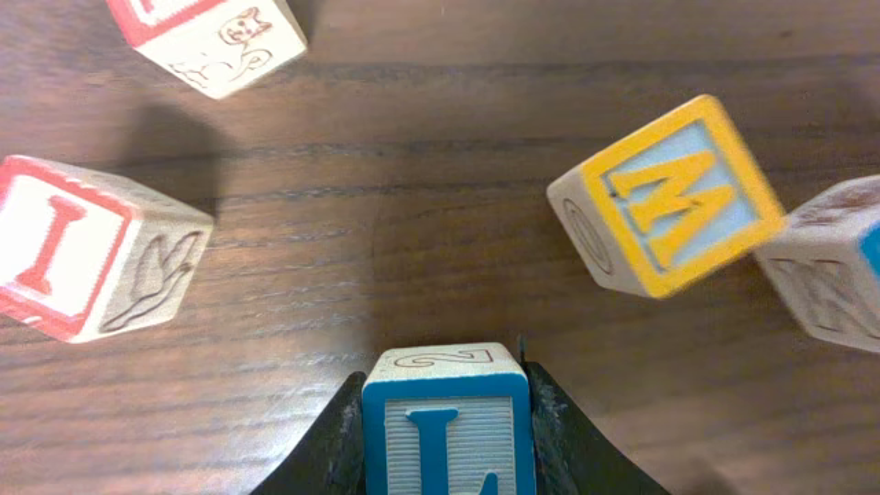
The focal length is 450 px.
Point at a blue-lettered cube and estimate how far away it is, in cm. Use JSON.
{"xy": [820, 259], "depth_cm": 9.3}
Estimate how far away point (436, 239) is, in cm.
11.6
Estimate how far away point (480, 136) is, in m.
0.12
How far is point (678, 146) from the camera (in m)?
0.08
